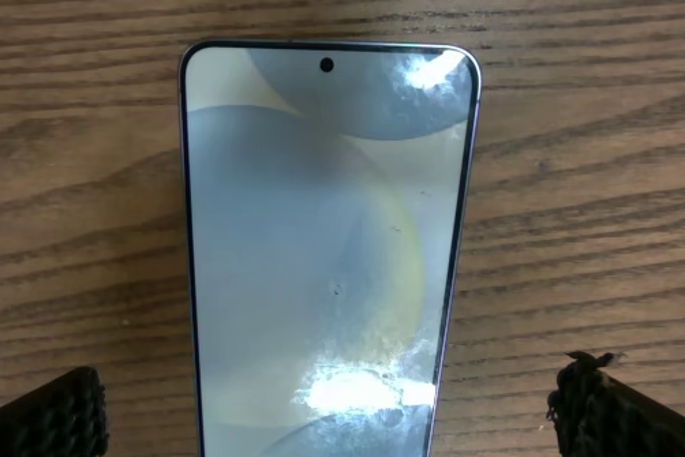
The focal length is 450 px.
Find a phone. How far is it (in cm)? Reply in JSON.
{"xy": [326, 124], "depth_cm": 11.4}
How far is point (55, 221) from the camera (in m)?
0.13
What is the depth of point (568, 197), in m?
0.12
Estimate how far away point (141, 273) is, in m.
0.14
